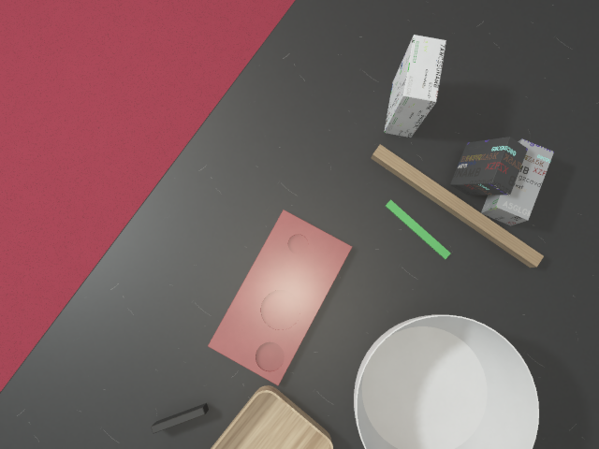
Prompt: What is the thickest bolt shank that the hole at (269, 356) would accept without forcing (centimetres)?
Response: 4 cm

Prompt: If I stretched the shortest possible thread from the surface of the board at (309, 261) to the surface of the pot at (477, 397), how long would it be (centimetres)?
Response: 8 cm

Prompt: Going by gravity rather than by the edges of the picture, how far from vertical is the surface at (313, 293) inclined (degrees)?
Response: 90°

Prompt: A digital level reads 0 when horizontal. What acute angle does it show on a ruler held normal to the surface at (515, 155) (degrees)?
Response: 65°

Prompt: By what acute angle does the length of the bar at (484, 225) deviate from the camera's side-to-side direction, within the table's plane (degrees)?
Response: 36°

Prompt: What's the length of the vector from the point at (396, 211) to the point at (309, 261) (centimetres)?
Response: 14 cm

